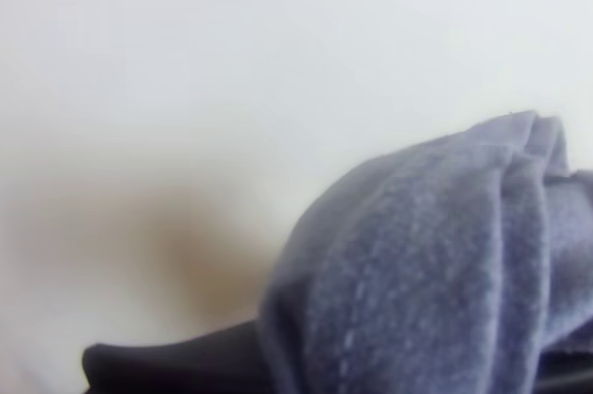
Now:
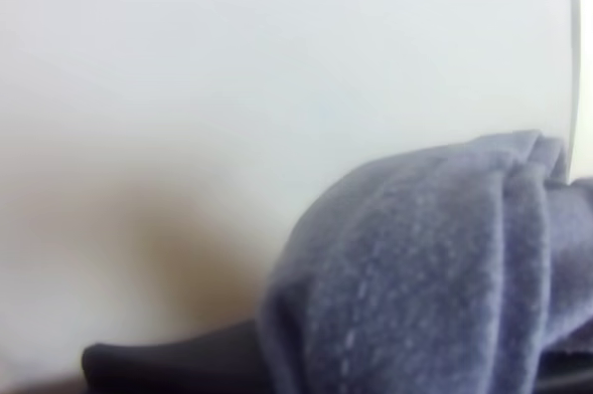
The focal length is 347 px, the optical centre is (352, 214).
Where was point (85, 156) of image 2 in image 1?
[172, 228]
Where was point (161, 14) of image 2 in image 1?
[261, 105]
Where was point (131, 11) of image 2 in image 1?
[230, 98]
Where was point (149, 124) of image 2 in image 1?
[243, 207]
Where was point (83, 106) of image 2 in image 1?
[174, 182]
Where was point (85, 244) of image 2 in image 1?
[160, 306]
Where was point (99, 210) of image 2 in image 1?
[181, 278]
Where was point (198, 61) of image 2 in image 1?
[296, 154]
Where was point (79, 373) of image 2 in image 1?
out of view
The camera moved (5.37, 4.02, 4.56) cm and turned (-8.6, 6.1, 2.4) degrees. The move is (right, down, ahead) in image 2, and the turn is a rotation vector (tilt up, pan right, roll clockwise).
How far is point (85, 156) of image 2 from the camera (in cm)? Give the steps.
Same point in image 1: (172, 228)
Lens distortion: too large to triangulate
Depth ≈ 31.6 cm
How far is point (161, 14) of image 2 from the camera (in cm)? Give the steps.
Same point in image 1: (261, 105)
Lens distortion: too large to triangulate
Depth ≈ 26.2 cm
